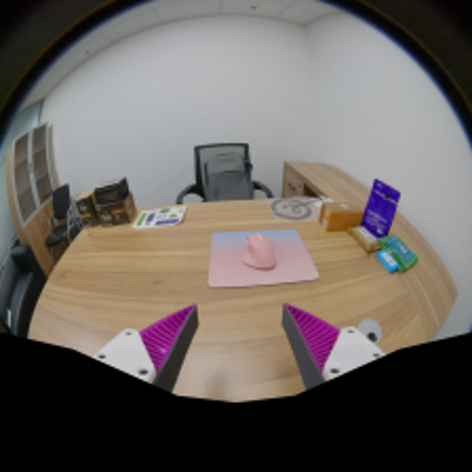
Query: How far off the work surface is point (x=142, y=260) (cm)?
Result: 0.0 cm
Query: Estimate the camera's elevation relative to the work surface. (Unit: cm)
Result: 31.9 cm
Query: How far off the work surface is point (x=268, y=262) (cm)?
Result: 1.7 cm
